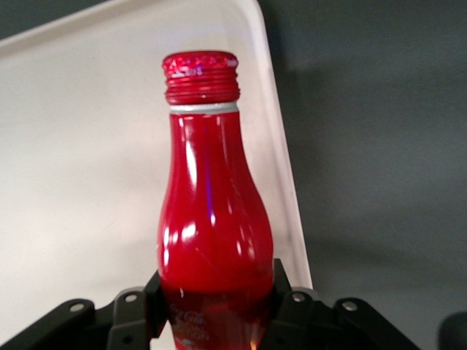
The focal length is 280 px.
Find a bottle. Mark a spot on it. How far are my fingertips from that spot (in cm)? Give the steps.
Where the fingertips would meet: at (219, 272), depth: about 15.5 cm
Bottle: at (214, 237), depth: about 10.3 cm
Ahead = object depth - fingertip depth = 10.3 - 15.5 = -5.2 cm
Right of the fingertips: about 0.2 cm
Down from the fingertips: about -3.1 cm
Distance = sqrt(ahead^2 + right^2 + down^2) = sqrt((-5.2)^2 + 0.2^2 + (-3.1)^2) = 6.1 cm
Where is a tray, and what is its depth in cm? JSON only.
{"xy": [85, 142], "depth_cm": 19.6}
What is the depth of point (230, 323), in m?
0.111
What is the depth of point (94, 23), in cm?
17.7
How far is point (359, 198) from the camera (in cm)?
16.9
